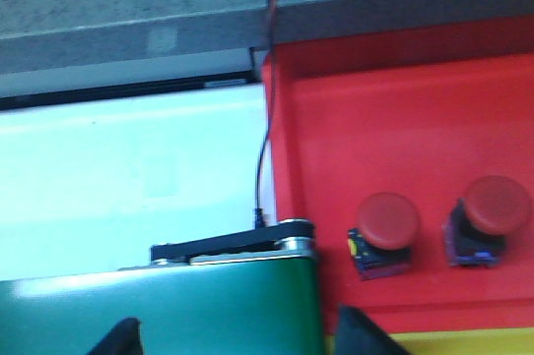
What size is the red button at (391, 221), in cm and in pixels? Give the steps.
Actual size ≈ 3.6 cm
Edge pixels: (358, 221), (419, 221)
Size in pixels = 419 - 358 = 61 px
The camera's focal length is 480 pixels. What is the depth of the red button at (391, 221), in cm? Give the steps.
Distance from the camera = focal length * actual size / size in pixels = 480 * 3.6 / 61 = 28.3 cm
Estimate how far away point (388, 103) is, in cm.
42.0
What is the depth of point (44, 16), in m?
0.384
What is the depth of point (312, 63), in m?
0.424
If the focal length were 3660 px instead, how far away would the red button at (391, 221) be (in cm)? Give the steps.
Distance from the camera = focal length * actual size / size in pixels = 3660 * 3.6 / 61 = 216.0 cm
